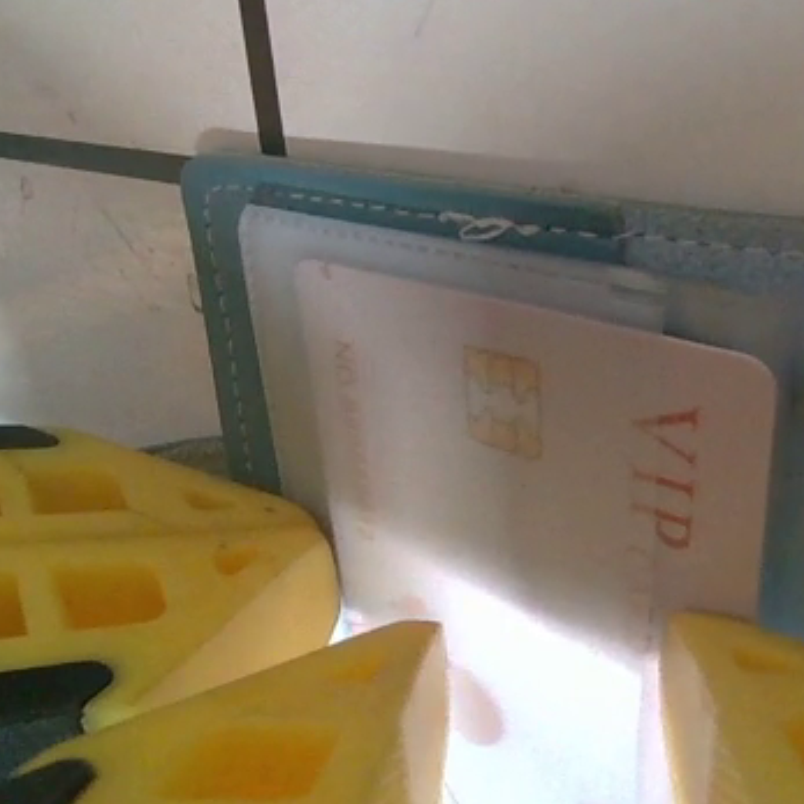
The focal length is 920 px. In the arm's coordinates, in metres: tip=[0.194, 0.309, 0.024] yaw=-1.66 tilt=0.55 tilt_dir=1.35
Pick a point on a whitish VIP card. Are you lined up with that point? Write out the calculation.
Whitish VIP card: at (550, 478)
Going straight down, the gripper lands at: (585, 629)
Offset right in the image ~ -0.005 m
Offset up in the image ~ 0.018 m
Image right, in the arm's axes = (cos(yaw), sin(yaw)) = (cos(-1.66), sin(-1.66)) = (-0.089, -0.996)
Image up, in the arm's axes = (-sin(yaw), cos(yaw)) = (0.996, -0.089)
Move = offset right * image right + offset up * image up = -0.005 * (-0.089, -0.996) + 0.018 * (0.996, -0.089) = (0.018, 0.003) m
Target = tip + move = (0.194, 0.309) + (0.018, 0.003) = (0.212, 0.312) m
Length of the move = sqrt(0.018**2 + 0.003**2) = 0.018 m
Lined up (within 0.02 m)? 0.018 < 0.02, so yes
